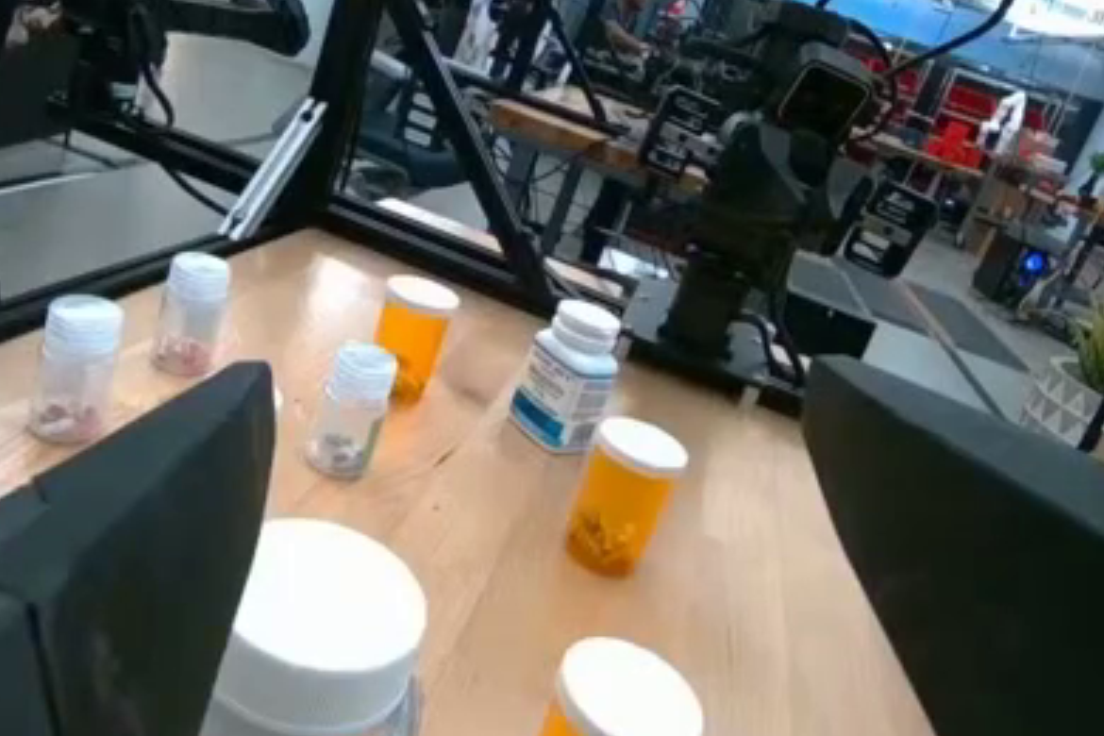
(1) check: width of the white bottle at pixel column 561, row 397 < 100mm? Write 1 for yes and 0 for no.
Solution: 1
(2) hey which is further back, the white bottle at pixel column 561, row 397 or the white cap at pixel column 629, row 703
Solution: white bottle
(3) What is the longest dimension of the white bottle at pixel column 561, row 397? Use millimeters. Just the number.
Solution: 89
